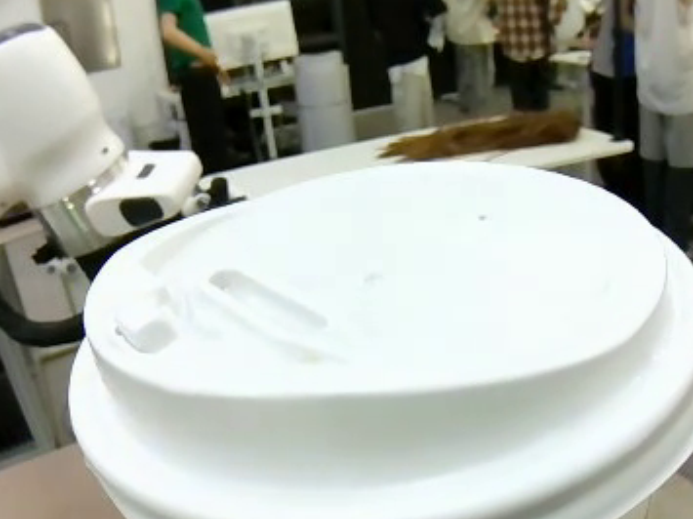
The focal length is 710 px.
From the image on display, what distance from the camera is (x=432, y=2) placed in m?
4.445

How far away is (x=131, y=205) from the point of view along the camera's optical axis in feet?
1.638

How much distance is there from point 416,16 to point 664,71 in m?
2.032

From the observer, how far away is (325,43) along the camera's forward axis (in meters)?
6.794

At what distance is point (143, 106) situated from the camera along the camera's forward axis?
244.10 inches

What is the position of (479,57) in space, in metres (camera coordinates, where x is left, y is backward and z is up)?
(-1.071, -5.668, 1.687)

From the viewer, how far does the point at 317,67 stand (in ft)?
15.541

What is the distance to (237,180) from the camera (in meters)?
2.003

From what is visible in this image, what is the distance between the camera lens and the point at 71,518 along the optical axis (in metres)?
0.769

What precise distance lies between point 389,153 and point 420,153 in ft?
0.305

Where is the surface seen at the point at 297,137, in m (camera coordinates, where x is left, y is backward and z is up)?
(0.377, -5.423, 0.942)

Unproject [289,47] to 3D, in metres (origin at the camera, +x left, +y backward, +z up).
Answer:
(0.430, -5.194, 1.597)

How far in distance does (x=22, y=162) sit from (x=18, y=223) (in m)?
1.644

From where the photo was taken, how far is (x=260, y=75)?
5142mm

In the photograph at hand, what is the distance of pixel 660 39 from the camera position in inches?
107.19
